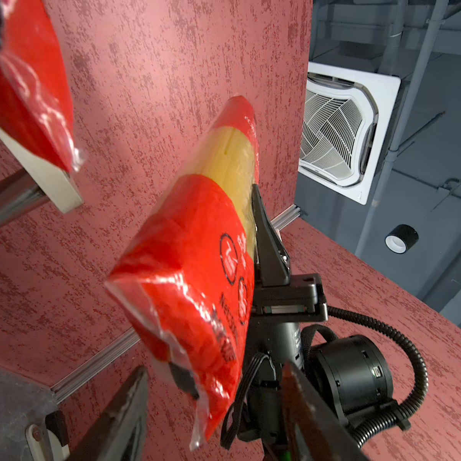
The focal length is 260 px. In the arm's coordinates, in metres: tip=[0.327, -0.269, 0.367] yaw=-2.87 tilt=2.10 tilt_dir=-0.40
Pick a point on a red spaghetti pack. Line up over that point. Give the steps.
Red spaghetti pack: at (180, 279)
Going straight down, the gripper lands at: (212, 378)
Offset right in the picture ≈ -0.025 m
Offset up in the picture ≈ -0.033 m, ignoring height (the point only appears above the landing spot because of the viewpoint)
Picture right, in the arm's axes = (cos(yaw), sin(yaw)) = (cos(-2.87), sin(-2.87)) = (-0.963, -0.268)
Picture up, in the arm's axes = (-sin(yaw), cos(yaw)) = (0.268, -0.963)
Move = offset right * picture right + offset up * picture up = -0.025 * (-0.963, -0.268) + (-0.033) * (0.268, -0.963) = (0.015, 0.038) m
Goal = tip + move = (0.327, -0.269) + (0.015, 0.038) = (0.342, -0.231) m
Length of the move = sqrt(0.015^2 + 0.038^2) = 0.041 m
Lined up to begin with (within 0.02 m)? 0.041 >= 0.02, so no
